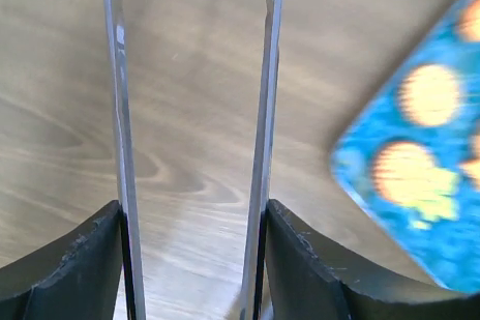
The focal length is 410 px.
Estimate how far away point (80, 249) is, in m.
0.10
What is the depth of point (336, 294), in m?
0.07
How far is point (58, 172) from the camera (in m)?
0.28
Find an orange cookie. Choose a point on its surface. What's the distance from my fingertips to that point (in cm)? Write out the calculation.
Where the fingertips would meet: at (192, 209), depth: about 14.9 cm
Orange cookie: at (429, 91), depth: about 30.4 cm
Forward = object depth - fingertip depth = 30.4 - 14.9 = 15.5 cm
Right of the fingertips: about 17.7 cm
Down from the fingertips: about -7.1 cm
Distance = sqrt(forward^2 + right^2 + down^2) = sqrt(15.5^2 + 17.7^2 + (-7.1)^2) = 24.6 cm
